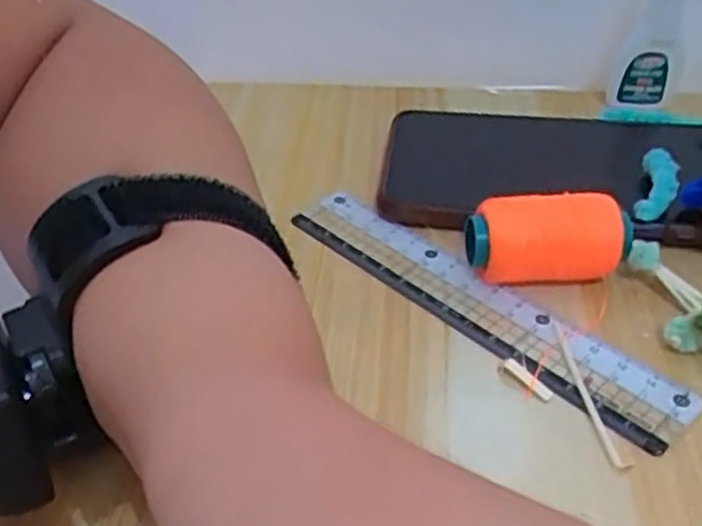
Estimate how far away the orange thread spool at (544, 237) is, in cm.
26.7
